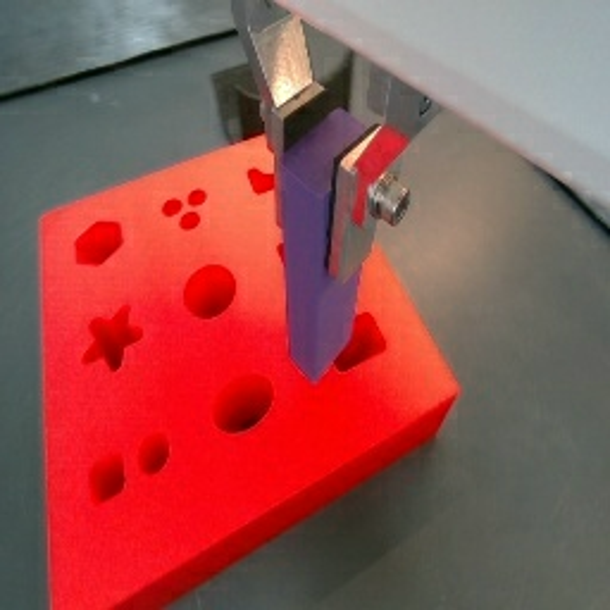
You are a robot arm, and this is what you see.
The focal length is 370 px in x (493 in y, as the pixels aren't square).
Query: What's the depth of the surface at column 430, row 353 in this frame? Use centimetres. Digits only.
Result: 23
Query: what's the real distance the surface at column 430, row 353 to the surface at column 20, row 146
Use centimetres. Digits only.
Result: 46
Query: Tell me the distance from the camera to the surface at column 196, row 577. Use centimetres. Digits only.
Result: 21
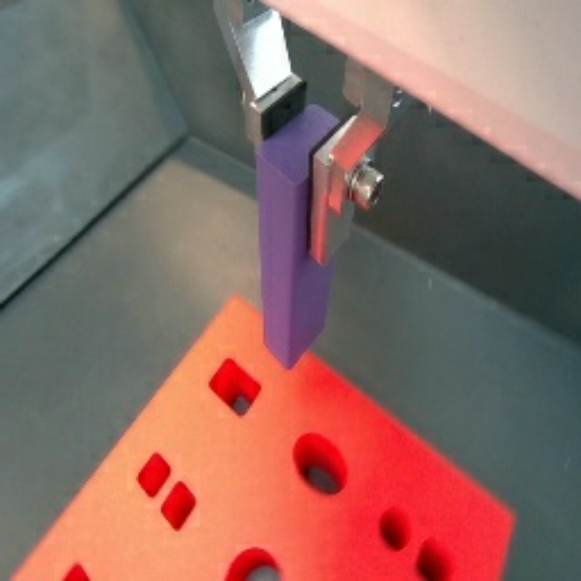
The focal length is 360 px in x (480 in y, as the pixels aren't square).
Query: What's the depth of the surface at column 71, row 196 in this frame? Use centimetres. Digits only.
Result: 43
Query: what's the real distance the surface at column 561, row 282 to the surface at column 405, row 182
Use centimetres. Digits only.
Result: 15
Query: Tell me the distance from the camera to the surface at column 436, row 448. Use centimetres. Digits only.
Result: 28
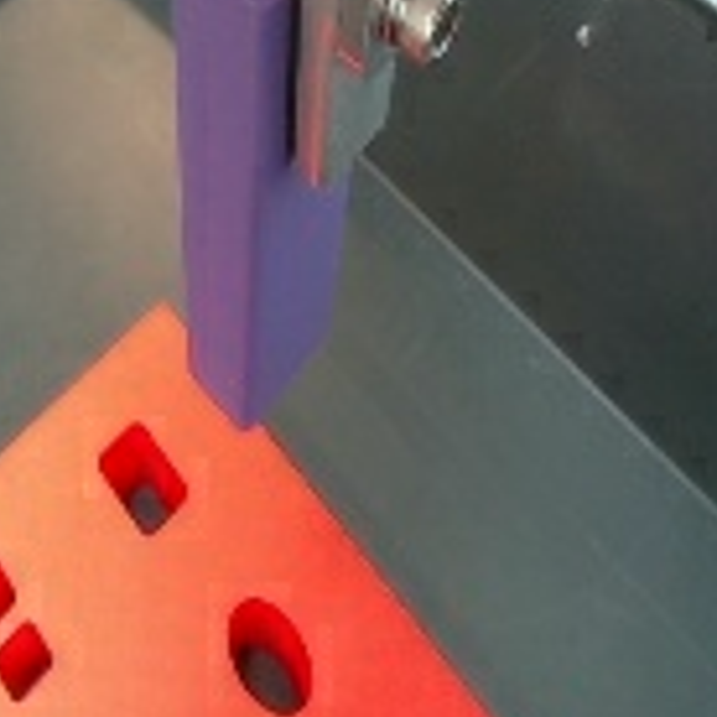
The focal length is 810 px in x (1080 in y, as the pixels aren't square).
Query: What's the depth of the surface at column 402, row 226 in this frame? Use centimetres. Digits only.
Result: 47
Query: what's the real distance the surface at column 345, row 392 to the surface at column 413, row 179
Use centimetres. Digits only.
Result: 11
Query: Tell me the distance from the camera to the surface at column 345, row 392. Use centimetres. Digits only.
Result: 42
